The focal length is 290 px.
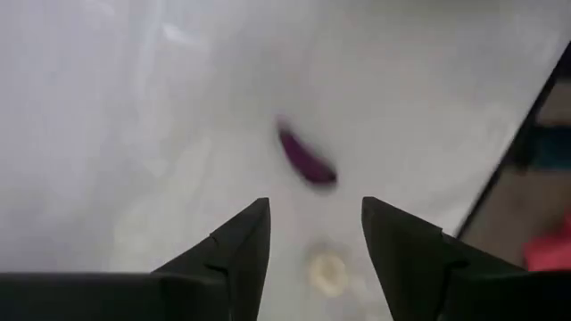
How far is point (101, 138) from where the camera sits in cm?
18.6

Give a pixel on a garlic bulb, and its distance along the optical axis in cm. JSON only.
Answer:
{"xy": [326, 273], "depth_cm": 25.9}

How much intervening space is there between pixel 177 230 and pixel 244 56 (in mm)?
136

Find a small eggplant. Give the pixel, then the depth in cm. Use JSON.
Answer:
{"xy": [306, 159], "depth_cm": 21.4}

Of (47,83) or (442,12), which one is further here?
(442,12)

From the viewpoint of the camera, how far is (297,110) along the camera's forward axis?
20.2cm

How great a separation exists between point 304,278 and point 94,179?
0.184 meters

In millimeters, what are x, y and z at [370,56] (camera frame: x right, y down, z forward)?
(57, -73, 198)

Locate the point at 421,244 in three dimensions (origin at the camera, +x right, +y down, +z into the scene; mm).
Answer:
(31, 19, 68)

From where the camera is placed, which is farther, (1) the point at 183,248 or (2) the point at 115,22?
(1) the point at 183,248

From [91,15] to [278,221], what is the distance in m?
0.181

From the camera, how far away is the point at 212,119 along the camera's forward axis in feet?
0.638

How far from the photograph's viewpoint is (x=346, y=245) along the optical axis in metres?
0.252

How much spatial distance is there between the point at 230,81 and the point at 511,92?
218mm

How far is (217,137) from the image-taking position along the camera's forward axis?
0.654 ft

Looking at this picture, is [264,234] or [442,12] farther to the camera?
[442,12]

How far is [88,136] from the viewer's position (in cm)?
18.4

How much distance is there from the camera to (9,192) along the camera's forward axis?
18.8 cm

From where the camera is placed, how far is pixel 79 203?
0.199 m
